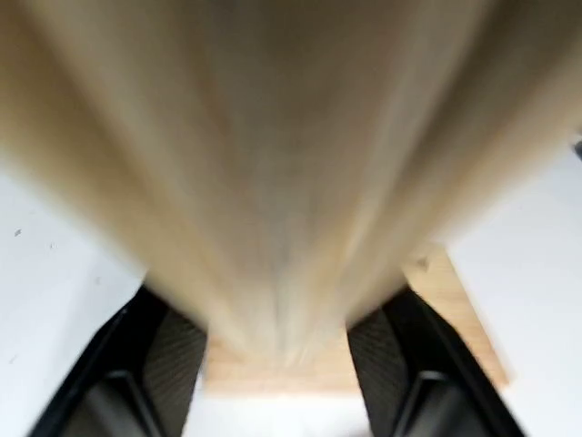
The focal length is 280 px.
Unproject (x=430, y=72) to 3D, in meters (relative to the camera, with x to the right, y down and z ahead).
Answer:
(0.034, -0.037, 0.064)

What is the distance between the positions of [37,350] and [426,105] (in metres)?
0.250

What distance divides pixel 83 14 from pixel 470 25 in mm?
91

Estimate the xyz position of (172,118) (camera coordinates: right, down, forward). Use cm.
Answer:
(-2.8, -2.9, 7.0)

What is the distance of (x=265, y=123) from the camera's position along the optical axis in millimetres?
68

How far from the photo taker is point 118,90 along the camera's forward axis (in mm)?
70

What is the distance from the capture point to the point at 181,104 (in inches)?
2.72

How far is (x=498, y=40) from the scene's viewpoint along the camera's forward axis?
0.066m

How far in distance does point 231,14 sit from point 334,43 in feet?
0.076

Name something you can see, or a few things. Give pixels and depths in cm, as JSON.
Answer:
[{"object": "leg", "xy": [273, 163], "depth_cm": 7.0}]

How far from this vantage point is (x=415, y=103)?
6.6 cm

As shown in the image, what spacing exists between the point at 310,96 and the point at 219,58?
0.90 inches

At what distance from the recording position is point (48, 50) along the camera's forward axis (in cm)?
7.3

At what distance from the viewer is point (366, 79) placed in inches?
2.49

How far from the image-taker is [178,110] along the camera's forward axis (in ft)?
0.228
